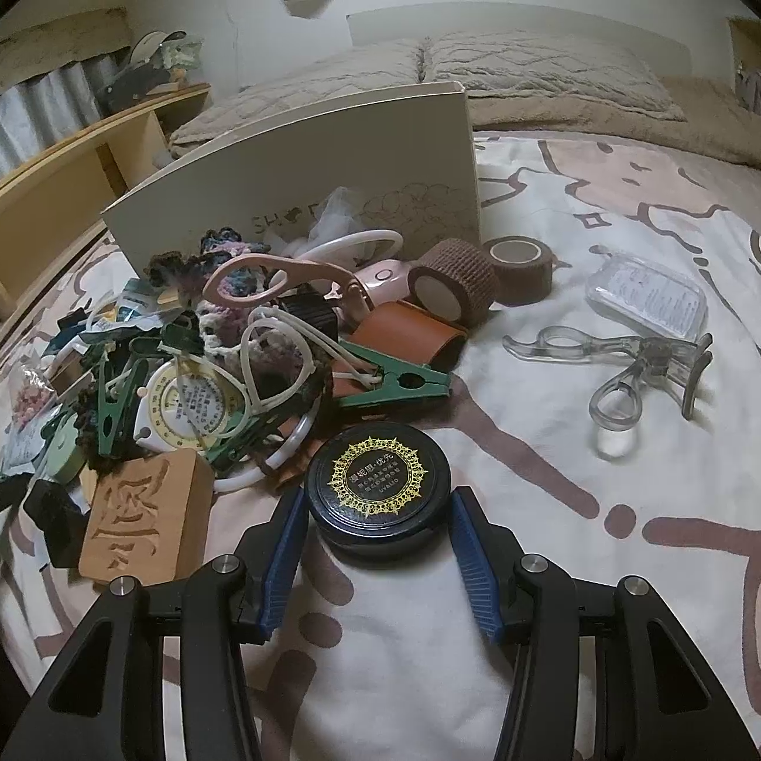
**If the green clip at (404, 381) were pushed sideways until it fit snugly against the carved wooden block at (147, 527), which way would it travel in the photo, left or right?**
Left.

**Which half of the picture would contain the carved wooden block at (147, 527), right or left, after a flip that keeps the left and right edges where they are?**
Left.

